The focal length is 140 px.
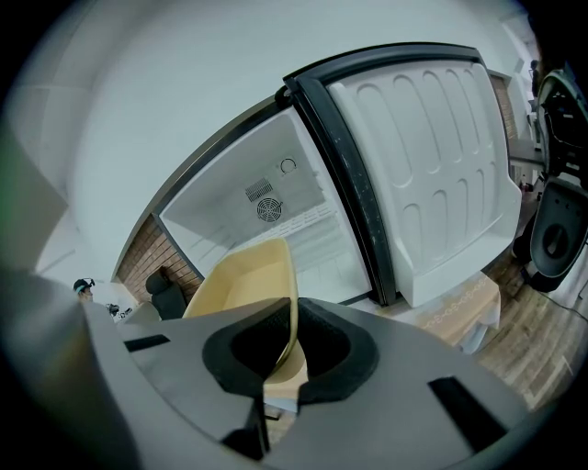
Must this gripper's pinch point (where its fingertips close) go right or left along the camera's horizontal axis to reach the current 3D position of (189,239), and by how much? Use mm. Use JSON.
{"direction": "left", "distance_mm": 279}

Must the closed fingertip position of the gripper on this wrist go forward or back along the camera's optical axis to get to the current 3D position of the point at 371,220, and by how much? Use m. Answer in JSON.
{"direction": "forward", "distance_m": 0.078}

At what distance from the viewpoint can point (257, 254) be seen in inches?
7.41

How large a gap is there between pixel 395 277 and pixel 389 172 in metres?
0.197

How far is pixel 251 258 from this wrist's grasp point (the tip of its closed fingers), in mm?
102

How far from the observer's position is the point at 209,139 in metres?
0.431

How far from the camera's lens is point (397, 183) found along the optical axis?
16.1 centimetres

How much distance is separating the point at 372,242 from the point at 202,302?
0.251 meters

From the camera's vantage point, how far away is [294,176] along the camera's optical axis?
413 mm

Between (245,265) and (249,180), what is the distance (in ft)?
1.079

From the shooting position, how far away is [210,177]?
24.8 cm

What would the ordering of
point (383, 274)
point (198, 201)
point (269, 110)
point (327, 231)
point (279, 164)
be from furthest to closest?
point (327, 231)
point (279, 164)
point (198, 201)
point (383, 274)
point (269, 110)

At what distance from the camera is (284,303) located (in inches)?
3.69

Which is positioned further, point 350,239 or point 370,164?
point 350,239

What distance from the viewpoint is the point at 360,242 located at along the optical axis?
0.760 feet

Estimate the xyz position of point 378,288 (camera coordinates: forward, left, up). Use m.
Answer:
(0.254, -0.173, -0.115)

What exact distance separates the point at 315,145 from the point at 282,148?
22.8 cm

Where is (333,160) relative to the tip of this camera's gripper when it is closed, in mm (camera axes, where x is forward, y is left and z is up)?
(59, -58, 149)

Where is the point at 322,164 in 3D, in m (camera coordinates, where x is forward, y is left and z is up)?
(0.206, -0.043, 0.110)

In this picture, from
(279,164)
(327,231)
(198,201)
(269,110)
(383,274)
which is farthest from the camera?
(327,231)

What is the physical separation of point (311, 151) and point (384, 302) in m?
0.347

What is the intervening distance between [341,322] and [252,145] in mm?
277

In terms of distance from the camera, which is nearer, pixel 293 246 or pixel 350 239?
pixel 350 239

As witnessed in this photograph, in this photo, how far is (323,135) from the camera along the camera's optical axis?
15.1cm

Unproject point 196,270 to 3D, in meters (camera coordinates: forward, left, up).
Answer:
(0.322, 0.267, -0.099)

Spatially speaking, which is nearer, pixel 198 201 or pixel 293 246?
pixel 198 201

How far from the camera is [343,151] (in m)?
0.150
